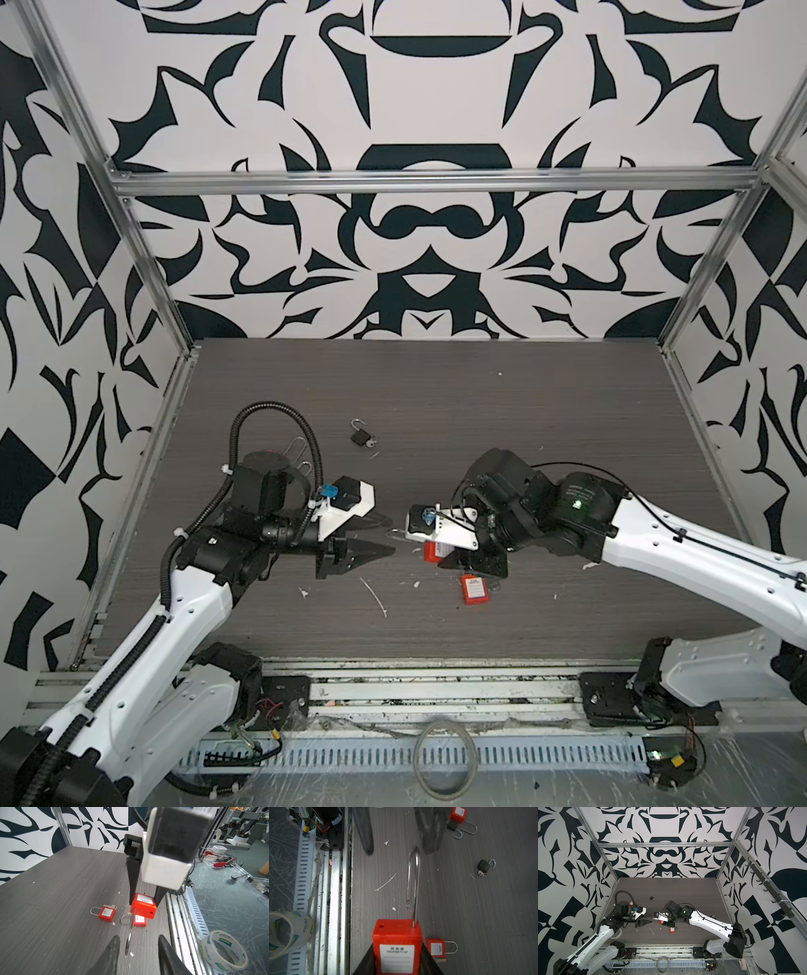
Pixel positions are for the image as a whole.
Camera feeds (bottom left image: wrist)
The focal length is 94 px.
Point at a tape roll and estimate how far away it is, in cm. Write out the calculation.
Location: (207, 953)
Endpoints: (210, 964), (238, 942)
Apparent span = sqrt((238 - 210)**2 + (964 - 942)**2) = 36 px
True span ~ 9.8 cm
Distance = focal length * true span / apparent span = 94 * 9.8 / 36 = 25.6 cm
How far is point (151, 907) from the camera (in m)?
0.141
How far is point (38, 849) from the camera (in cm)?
55.4
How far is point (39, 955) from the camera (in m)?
0.246
